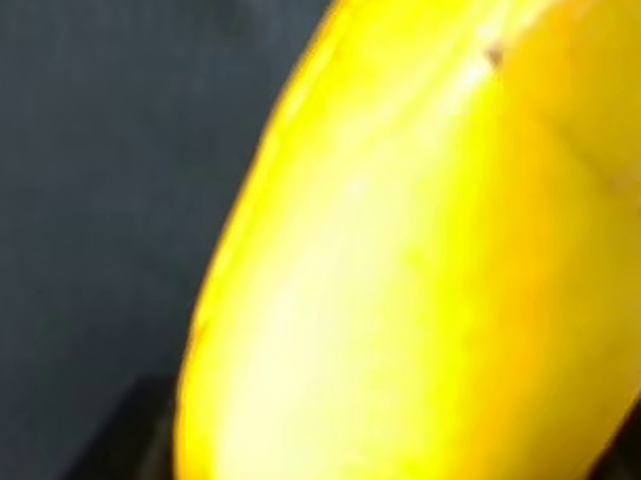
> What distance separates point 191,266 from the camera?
About 200 millimetres
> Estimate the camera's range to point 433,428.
About 82 millimetres
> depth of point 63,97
About 186 millimetres
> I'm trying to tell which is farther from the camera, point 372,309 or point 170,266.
Point 170,266
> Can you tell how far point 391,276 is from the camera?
About 78 millimetres
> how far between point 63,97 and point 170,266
About 32 millimetres
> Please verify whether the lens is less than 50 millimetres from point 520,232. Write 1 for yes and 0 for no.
0
